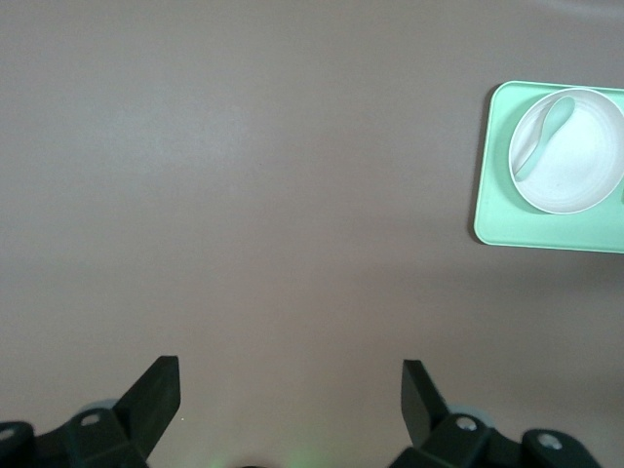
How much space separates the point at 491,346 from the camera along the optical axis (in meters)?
0.678

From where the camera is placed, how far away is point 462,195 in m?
0.633

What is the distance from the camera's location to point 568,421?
70.7 cm

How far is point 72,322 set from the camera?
2.138 feet

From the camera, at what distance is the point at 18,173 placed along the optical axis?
1.998ft

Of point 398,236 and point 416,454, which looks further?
point 398,236

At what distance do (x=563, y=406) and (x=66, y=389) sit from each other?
91.1cm

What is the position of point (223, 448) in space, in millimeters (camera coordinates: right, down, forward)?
(-170, 390, 697)

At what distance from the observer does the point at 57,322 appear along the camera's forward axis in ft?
2.136

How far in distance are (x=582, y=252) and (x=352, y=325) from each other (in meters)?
0.422

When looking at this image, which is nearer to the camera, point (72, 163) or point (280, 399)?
point (72, 163)

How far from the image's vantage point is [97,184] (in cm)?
61.6

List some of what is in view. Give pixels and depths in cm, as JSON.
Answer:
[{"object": "tray", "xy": [545, 230], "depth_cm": 64.2}, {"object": "spoon", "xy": [544, 138], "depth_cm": 60.8}, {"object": "plate", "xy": [580, 180], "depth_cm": 61.5}]

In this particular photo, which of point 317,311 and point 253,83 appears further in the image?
point 317,311

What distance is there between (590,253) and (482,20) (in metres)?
0.435

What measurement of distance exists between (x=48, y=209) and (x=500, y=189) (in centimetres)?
75.3

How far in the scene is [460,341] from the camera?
0.675 m

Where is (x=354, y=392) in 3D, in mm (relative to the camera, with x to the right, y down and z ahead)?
(72, 281, 686)
